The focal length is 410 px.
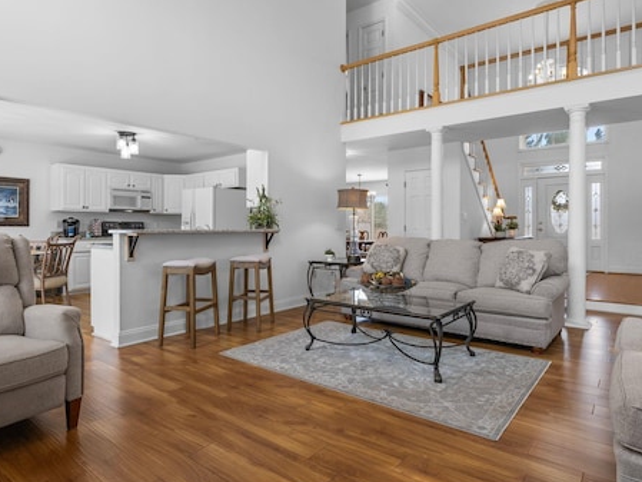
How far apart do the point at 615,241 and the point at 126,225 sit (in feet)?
32.5

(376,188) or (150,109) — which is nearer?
(150,109)

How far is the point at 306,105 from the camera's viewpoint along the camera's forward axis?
5.87m

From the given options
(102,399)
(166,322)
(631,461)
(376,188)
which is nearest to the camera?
(631,461)

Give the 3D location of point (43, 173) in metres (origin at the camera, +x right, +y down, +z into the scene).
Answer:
(-4.37, -1.06, 6.54)

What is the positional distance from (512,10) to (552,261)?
5956 millimetres

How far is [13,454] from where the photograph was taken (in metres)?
2.09

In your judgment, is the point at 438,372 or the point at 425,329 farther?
the point at 425,329

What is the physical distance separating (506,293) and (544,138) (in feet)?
23.8

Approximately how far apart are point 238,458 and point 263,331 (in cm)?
242

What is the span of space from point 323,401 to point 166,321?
7.57 feet

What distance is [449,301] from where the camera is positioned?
362cm

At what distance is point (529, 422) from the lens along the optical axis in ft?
7.79

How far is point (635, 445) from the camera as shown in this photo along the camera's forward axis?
1.50m

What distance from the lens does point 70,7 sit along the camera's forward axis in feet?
11.5

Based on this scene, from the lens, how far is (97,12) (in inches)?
145

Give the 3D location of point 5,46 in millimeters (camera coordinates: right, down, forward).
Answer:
(-2433, -1500, 3177)

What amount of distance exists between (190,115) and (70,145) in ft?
10.6

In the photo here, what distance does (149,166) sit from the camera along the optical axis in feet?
25.6

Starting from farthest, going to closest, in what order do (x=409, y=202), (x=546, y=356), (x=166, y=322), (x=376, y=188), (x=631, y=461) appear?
(x=376, y=188) > (x=409, y=202) > (x=166, y=322) > (x=546, y=356) > (x=631, y=461)

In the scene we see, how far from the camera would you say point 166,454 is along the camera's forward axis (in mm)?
2086

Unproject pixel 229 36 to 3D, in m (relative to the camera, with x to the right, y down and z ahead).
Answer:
(-1.07, -2.41, 4.83)

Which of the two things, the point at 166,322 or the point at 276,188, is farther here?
the point at 276,188
